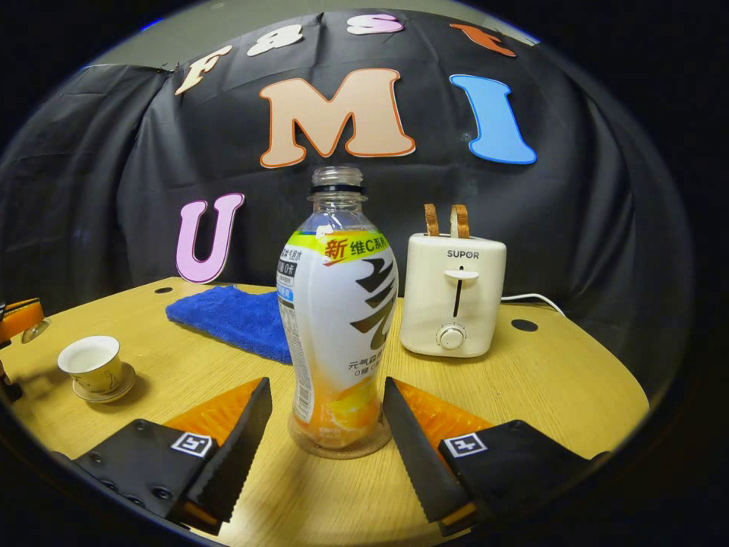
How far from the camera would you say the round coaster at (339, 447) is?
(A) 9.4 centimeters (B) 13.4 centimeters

B

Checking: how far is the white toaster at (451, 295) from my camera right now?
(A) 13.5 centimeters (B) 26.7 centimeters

B

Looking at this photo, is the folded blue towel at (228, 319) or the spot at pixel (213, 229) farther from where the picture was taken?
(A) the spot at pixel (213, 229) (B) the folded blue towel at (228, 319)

A

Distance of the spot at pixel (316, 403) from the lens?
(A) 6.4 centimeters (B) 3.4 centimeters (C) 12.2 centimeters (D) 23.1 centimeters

C

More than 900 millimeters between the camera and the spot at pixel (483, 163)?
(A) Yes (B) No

B

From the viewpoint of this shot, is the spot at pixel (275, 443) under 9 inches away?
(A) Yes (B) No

A

